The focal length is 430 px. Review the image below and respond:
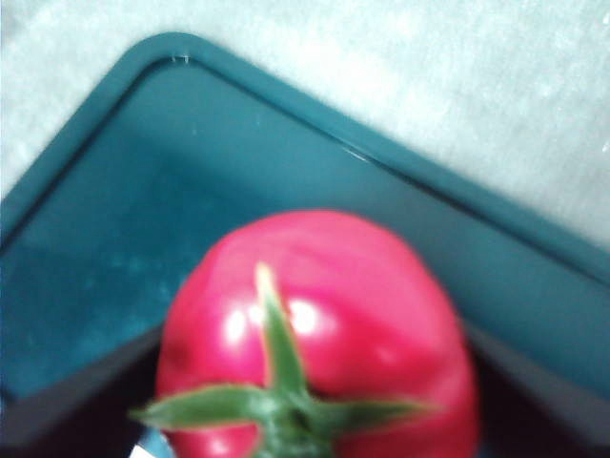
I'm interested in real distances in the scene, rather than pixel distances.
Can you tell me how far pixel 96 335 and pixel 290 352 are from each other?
0.334 ft

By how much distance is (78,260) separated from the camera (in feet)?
0.506

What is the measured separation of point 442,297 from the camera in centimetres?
8.7

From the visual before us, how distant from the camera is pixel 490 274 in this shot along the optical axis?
14.7 centimetres

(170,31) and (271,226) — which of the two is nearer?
(271,226)

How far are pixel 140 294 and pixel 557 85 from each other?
0.571 ft

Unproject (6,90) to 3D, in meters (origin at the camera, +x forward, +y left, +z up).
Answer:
(0.175, 0.125, 0.056)

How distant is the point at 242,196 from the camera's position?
15.8 cm

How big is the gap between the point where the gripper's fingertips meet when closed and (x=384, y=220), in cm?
5.1

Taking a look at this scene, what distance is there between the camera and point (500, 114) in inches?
6.47

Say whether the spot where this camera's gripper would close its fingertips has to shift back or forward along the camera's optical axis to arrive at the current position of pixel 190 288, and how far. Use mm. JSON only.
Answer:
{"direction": "back", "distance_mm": 32}

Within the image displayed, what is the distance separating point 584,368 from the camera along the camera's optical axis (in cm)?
13.8

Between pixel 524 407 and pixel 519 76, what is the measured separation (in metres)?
0.129

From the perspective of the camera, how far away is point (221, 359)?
0.261ft

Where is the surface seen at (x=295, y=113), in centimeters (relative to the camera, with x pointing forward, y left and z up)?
(16.5, 0.6, 4.4)

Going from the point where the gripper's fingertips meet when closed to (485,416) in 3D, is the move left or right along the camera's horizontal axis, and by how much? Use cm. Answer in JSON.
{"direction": "right", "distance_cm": 4.1}

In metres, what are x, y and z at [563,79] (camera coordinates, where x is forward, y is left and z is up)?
(0.168, -0.098, 0.058)

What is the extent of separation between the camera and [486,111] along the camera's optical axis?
165mm

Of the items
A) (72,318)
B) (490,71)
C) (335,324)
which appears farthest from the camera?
(490,71)

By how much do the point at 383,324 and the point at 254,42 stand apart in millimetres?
141

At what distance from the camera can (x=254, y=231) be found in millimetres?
89

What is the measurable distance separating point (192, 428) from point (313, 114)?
120 millimetres

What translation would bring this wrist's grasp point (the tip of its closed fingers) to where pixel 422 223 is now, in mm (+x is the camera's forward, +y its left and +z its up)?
(29, -38, 31)

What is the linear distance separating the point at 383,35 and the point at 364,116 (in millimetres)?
37

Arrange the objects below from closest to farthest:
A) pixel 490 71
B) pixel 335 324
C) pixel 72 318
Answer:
pixel 335 324 < pixel 72 318 < pixel 490 71

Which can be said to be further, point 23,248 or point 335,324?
point 23,248

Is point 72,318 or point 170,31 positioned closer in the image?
point 72,318
